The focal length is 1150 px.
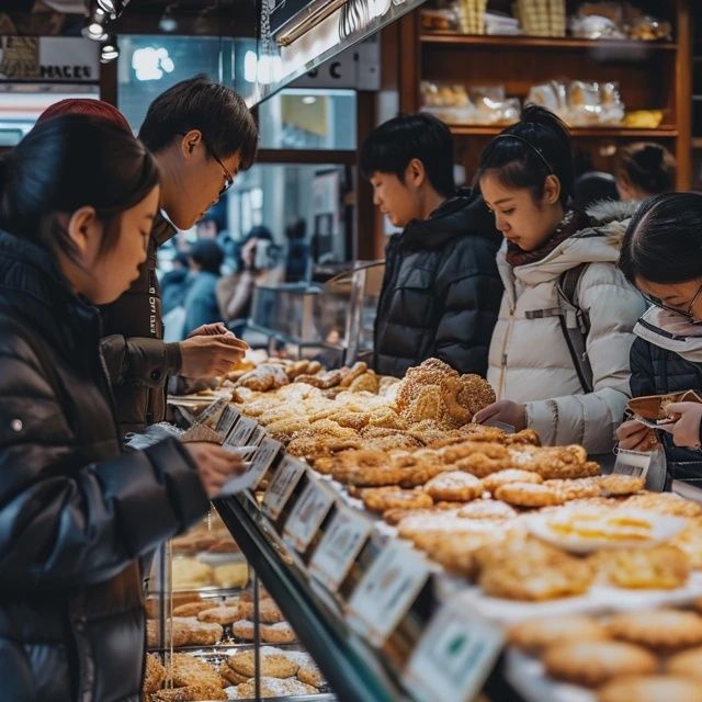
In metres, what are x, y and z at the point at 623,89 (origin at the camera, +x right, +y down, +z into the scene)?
(1.58, -1.52, 6.69)

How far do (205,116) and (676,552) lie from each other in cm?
195

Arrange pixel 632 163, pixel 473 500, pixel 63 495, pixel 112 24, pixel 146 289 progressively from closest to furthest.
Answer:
pixel 63 495 < pixel 473 500 < pixel 146 289 < pixel 112 24 < pixel 632 163

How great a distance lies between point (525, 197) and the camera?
3.28 m

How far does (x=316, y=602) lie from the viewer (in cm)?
179

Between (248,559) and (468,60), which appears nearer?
(248,559)

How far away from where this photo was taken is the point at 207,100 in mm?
3059

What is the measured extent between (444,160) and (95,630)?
2.56 meters

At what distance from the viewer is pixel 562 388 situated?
3281mm

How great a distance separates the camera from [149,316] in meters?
3.11

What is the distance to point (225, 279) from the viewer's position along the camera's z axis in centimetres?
862

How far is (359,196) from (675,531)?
502cm

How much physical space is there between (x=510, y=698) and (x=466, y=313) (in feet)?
6.85

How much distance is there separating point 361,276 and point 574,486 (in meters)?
2.99

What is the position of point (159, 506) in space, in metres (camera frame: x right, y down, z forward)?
(-0.29, 0.24, 1.77)

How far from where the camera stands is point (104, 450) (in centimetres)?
192

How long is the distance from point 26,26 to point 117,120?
320cm

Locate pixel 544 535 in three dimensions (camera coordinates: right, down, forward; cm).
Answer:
(27, 26, 162)

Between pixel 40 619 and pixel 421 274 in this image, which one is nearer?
pixel 40 619

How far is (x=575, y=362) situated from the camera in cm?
326

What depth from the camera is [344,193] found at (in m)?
6.84

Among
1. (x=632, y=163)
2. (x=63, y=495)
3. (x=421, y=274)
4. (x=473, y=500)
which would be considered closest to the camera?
(x=63, y=495)

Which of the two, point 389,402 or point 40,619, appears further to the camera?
point 389,402
